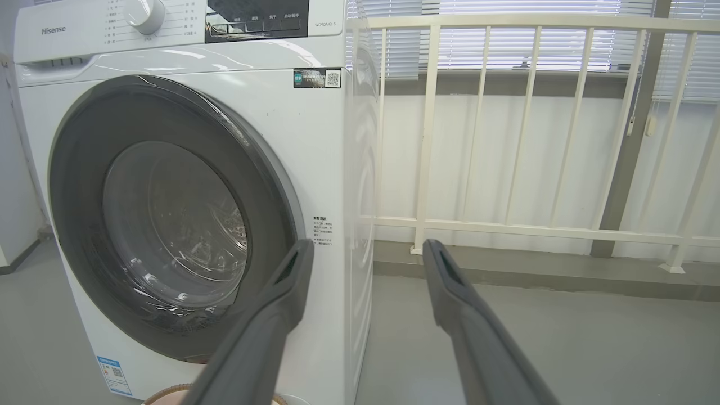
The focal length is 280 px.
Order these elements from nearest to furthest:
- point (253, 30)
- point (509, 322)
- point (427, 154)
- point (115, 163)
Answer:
point (253, 30)
point (115, 163)
point (509, 322)
point (427, 154)

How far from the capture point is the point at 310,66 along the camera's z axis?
1.187ft

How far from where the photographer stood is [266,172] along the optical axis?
0.368m

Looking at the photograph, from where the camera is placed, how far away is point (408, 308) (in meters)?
1.050

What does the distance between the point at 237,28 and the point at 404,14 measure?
1.147 meters

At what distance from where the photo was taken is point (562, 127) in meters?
1.237

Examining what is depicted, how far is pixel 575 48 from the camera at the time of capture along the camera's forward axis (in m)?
1.139

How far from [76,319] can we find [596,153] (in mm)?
2254

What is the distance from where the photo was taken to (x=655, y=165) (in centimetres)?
122.4

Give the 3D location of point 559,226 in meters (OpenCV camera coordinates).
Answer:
(1.003, 0.013, 1.332)

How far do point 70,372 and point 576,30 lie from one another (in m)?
2.186

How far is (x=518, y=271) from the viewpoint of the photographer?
1207 mm

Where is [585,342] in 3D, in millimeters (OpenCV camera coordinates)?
(752, 386, 866)

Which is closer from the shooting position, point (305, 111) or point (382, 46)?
point (305, 111)

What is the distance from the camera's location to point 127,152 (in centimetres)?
45.4

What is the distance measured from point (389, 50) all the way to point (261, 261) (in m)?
1.206

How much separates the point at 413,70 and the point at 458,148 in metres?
0.416

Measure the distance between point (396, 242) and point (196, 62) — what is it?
1.236 metres

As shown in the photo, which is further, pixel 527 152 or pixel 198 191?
pixel 527 152

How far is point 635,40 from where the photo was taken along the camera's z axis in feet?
3.565

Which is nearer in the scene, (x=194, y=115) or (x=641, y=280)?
(x=194, y=115)

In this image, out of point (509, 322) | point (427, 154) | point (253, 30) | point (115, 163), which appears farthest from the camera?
point (427, 154)

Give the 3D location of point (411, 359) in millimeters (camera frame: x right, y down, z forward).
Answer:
(162, 398, 806)
